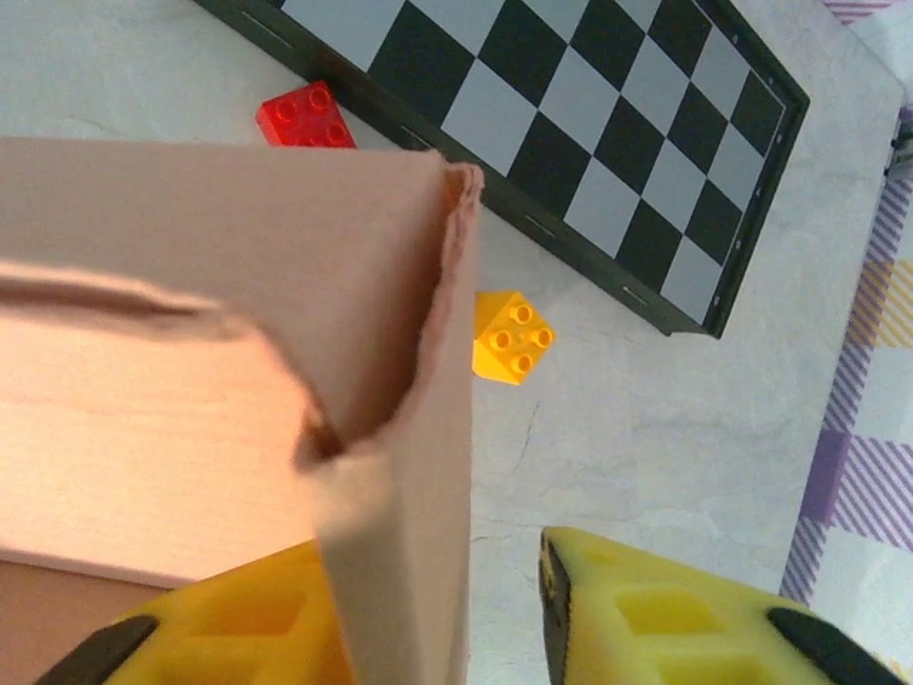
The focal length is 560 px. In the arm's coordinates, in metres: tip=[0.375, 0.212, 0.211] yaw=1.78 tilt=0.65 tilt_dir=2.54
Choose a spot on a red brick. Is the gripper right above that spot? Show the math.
Red brick: pixel (307, 117)
Spot straight below the gripper: (259, 412)
Offset right in the picture: about 0.019 m
Offset up in the picture: about 0.132 m
Picture right, in the arm's axes = (cos(yaw), sin(yaw)) = (cos(1.78), sin(1.78)) = (-0.208, 0.978)
Picture up, in the arm's axes = (-sin(yaw), cos(yaw)) = (-0.978, -0.208)
Move = offset right * picture right + offset up * picture up = 0.019 * (-0.208, 0.978) + 0.132 * (-0.978, -0.208) = (-0.133, -0.009) m
New position = tip + move = (0.375, 0.212) + (-0.133, -0.009) = (0.242, 0.203) m
Distance to move = sqrt((-0.133)^2 + (-0.009)^2) = 0.133 m
Lined up (within 0.02 m)? 0.133 >= 0.02, so no
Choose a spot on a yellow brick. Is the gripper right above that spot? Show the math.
Yellow brick: pixel (509, 338)
Spot straight below the gripper: (259, 412)
Offset right in the picture: about 0.099 m
Offset up in the picture: about 0.033 m
Picture right, in the arm's axes = (cos(yaw), sin(yaw)) = (cos(1.78), sin(1.78)) = (-0.208, 0.978)
Picture up, in the arm's axes = (-sin(yaw), cos(yaw)) = (-0.978, -0.208)
Move = offset right * picture right + offset up * picture up = 0.099 * (-0.208, 0.978) + 0.033 * (-0.978, -0.208) = (-0.053, 0.090) m
New position = tip + move = (0.375, 0.212) + (-0.053, 0.090) = (0.322, 0.302) m
Distance to move = sqrt((-0.053)^2 + 0.090^2) = 0.104 m
Lined up (within 0.02 m)? 0.104 >= 0.02, so no
